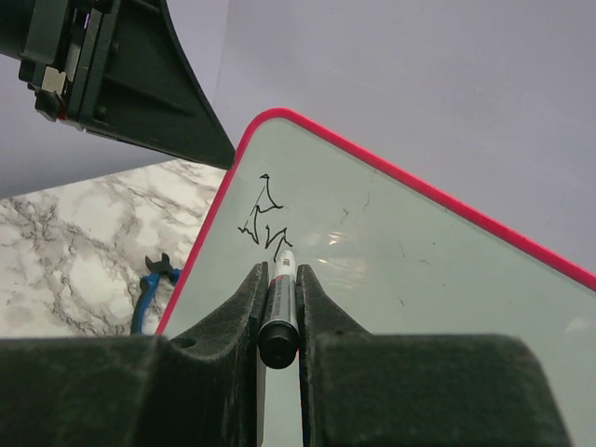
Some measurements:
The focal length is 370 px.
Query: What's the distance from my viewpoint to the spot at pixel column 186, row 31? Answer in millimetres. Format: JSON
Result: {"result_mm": 624}
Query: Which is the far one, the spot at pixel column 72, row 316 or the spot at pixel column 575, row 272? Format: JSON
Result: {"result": "spot at pixel column 72, row 316"}
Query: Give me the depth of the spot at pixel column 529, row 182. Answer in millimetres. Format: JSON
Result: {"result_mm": 487}
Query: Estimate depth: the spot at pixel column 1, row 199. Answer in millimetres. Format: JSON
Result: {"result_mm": 480}
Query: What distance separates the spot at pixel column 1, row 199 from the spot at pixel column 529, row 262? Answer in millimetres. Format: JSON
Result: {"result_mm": 597}
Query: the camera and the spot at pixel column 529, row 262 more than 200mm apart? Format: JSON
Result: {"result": false}
